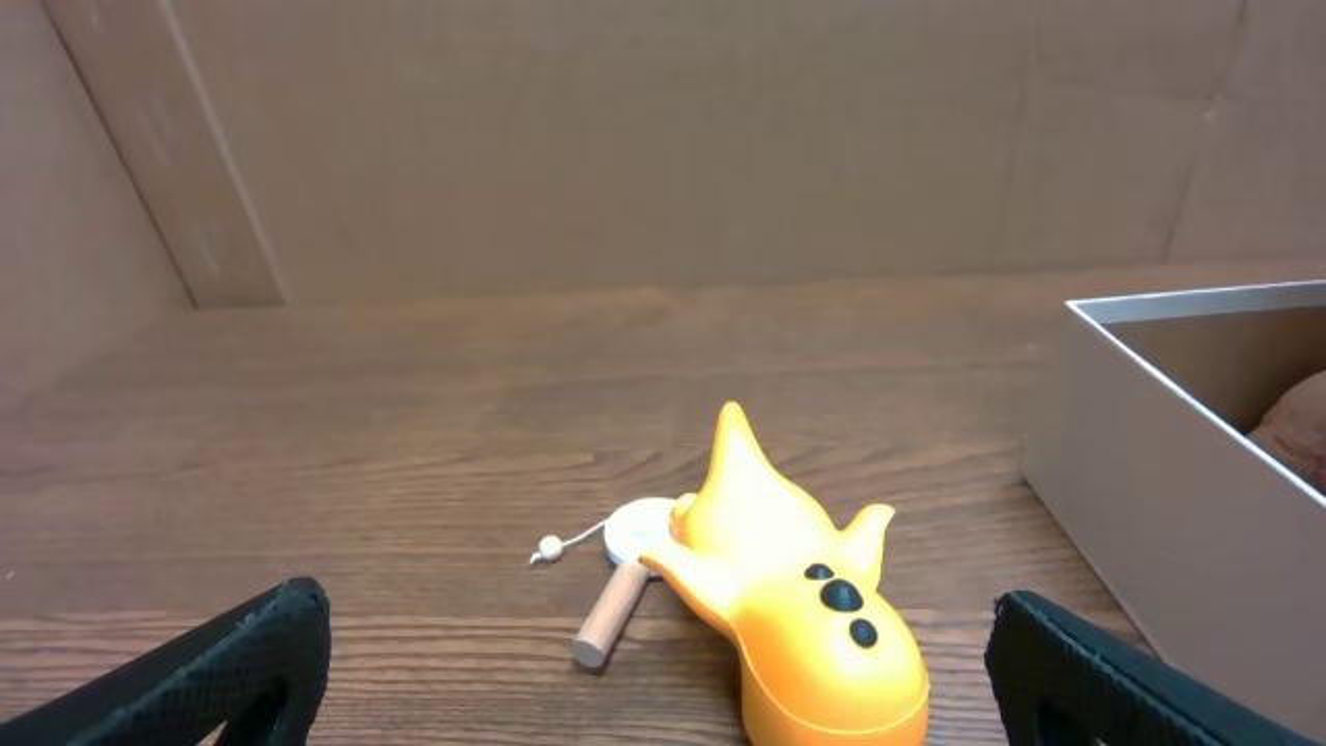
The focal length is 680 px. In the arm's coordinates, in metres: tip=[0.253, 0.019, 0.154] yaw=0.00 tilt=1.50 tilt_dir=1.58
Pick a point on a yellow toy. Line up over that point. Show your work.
Yellow toy: pixel (798, 604)
Where the gripper would land: below the picture
Gap right in the picture ~ 0.038 m
Gap up in the picture ~ 0.088 m
Picture right, in the arm's axes = (cos(yaw), sin(yaw)) = (cos(0.00), sin(0.00)) = (1.000, 0.000)
Picture up, in the arm's axes = (-sin(yaw), cos(yaw)) = (0.000, 1.000)
Move = gap right * picture right + gap up * picture up = 0.038 * (1.000, 0.000) + 0.088 * (0.000, 1.000) = (0.038, 0.088) m
Goal = tip + move = (0.253, 0.019) + (0.038, 0.088) = (0.291, 0.107) m
Distance to move = sqrt(0.038**2 + 0.088**2) = 0.096 m
Lined up before moving (within 0.02 m)? 0.096 >= 0.02, so no
